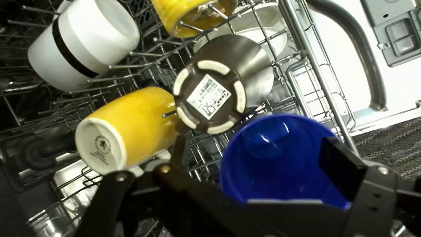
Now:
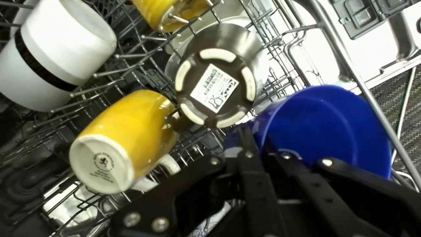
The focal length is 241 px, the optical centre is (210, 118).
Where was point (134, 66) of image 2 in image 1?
[150, 64]
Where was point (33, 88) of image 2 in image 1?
[59, 69]
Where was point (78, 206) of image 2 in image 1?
[83, 183]
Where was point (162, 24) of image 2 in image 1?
[177, 30]
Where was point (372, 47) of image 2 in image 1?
[409, 78]
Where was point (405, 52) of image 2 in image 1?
out of view
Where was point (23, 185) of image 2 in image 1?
[42, 154]
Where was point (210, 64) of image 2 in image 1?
[206, 74]
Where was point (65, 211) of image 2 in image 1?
[73, 185]
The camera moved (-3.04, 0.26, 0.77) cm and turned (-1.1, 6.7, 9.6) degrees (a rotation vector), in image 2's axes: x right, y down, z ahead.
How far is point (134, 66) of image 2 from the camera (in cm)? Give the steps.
Same point in image 1: (150, 64)
Lens distortion: small
Without the rotation = (150, 64) rotated by (1.1, -6.7, -9.6) degrees = (110, 71)
Parallax in x = 110 − 134 = -24 px
Pixels from centre = 110 − 210 = -100 px
Depth = (focal length × move right − pixels from centre × move ahead) ÷ parallax = (241 × (-3.04) − (-100) × 0.77) ÷ (-24) = (-732.64 − (-77)) ÷ (-24) = -655.64 ÷ (-24) = 27.3 cm
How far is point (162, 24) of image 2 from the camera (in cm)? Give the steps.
Same point in image 1: (177, 30)
Lens distortion: small
Without the rotation = (177, 30) rotated by (1.1, -6.7, -9.6) degrees = (132, 32)
Parallax in x = 132 − 162 = -30 px
Pixels from centre = 132 − 210 = -78 px
Depth = (focal length × move right − pixels from centre × move ahead) ÷ parallax = (241 × (-3.04) − (-78) × 0.77) ÷ (-30) = (-732.64 − (-60.06)) ÷ (-30) = -672.58 ÷ (-30) = 22.4 cm
